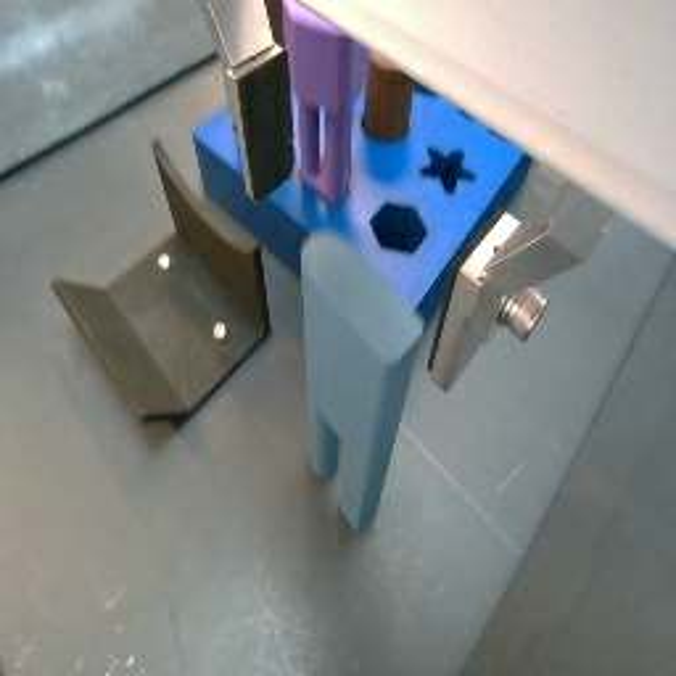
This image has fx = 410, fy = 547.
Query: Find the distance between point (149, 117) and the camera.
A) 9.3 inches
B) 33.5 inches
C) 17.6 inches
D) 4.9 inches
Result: C) 17.6 inches
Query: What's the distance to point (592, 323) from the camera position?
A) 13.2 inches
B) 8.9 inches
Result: A) 13.2 inches
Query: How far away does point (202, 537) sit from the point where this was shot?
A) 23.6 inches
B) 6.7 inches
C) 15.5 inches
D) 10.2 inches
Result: D) 10.2 inches
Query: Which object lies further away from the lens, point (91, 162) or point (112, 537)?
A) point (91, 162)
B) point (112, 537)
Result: A) point (91, 162)
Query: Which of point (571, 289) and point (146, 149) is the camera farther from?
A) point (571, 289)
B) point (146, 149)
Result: B) point (146, 149)
